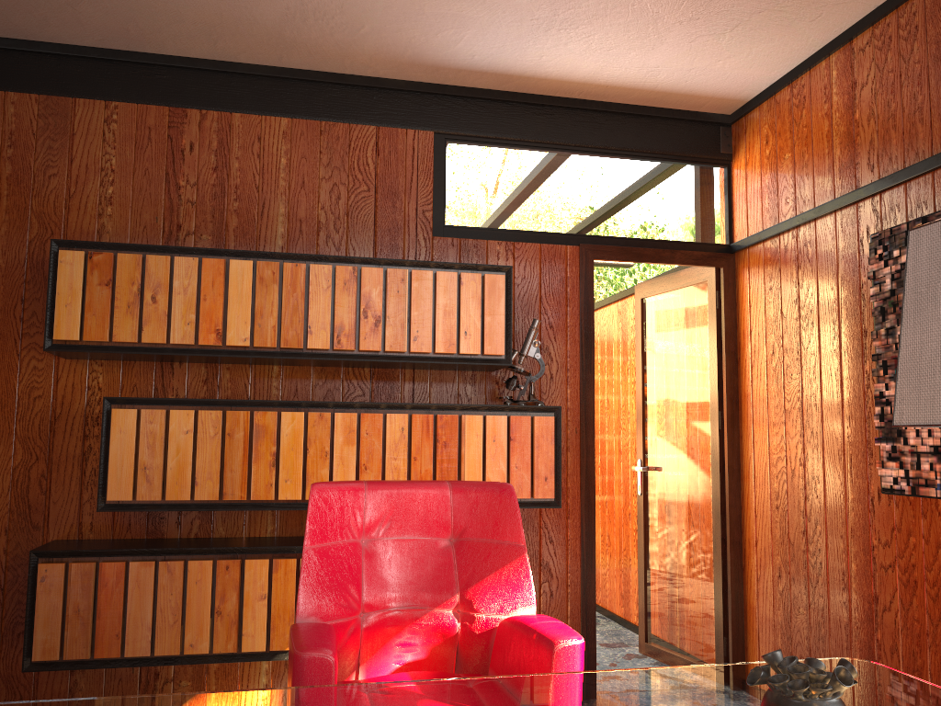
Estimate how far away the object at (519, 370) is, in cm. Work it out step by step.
Opposite edges: (534, 318), (530, 405)
True span: about 34.6 cm
Span in the image = sqrt((534 - 530)^2 + (405 - 318)^2) = 87 px
Focal length: about 810 px
Distance = focal length * true span / span in the image = 810 * 34.6 / 87 = 322.1 cm
